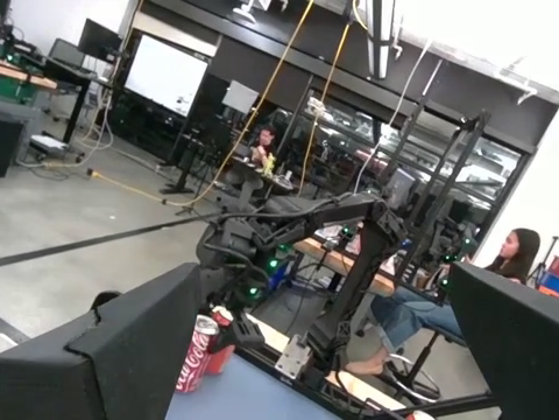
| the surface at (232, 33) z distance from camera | 472 cm |
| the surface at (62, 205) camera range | 325 cm |
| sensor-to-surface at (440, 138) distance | 437 cm |
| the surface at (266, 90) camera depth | 463 cm |
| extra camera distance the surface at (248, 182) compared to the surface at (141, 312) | 507 cm |
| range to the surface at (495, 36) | 376 cm |
